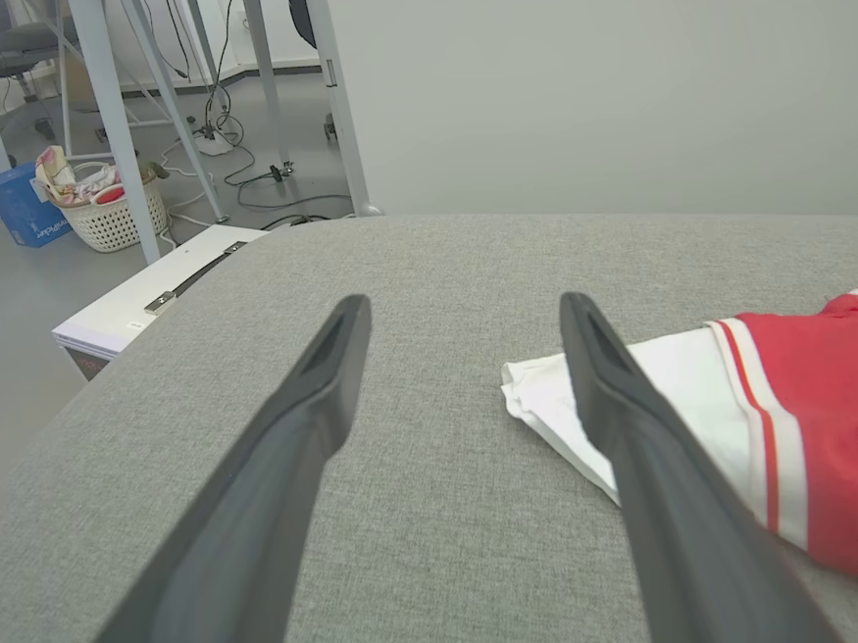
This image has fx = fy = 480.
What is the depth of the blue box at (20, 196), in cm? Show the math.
Physical size ≈ 20.7 cm
Endpoints: (6, 172), (46, 242)
Apparent size = √((46 − 6)² + (242 − 172)²) = 81 px
Distance = focal length × physical size / apparent size = 480 × 20.7 / 81 = 122.7 cm
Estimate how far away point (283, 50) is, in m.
2.700
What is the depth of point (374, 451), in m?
0.228
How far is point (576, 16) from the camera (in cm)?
52.3
